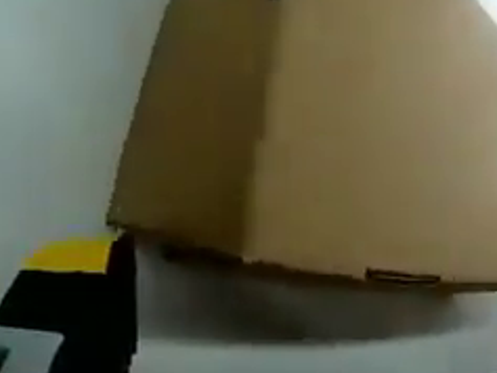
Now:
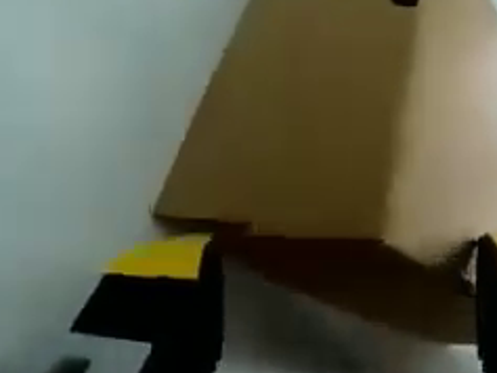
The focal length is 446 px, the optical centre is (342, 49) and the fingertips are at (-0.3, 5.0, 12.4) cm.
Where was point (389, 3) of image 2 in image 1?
out of view
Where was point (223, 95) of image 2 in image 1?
[151, 97]
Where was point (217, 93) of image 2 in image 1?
[147, 94]
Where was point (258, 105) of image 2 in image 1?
[175, 101]
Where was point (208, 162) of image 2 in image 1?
[146, 167]
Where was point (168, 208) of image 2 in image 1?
[119, 215]
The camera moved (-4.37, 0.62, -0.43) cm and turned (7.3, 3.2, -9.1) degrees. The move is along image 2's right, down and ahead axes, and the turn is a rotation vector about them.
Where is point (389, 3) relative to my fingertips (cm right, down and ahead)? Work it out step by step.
Match in image 1: out of view, so can't triangulate
Depth by eye ≈ 13.9 cm
Right of the camera = (x − centre x) × depth / focal length = (389 − 342) × 13.9 / 446 = 1.5 cm
Down from the camera = (y − centre y) × depth / focal length = (3 − 49) × 13.9 / 446 = -1.4 cm
Offset = (right, down, depth) − fingertips = (1.5, -1.4, 13.9) − (-0.3, 5.0, 12.4) = (1.8, -6.4, 1.5) cm
If I closed now, would that point be between the fingertips? no
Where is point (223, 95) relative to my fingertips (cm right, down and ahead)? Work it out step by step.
Match in image 1: (151, 97)
Lens distortion: too large to triangulate
Depth by eye ≈ 16.4 cm
Right of the camera = (x − centre x) × depth / focal length = (223 − 342) × 16.4 / 446 = -4.4 cm
Down from the camera = (y − centre y) × depth / focal length = (95 − 49) × 16.4 / 446 = 1.7 cm
Offset = (right, down, depth) − fingertips = (-4.4, 1.7, 16.4) − (-0.3, 5.0, 12.4) = (-4.1, -3.3, 4.0) cm
If I closed now, would that point be between the fingertips? no
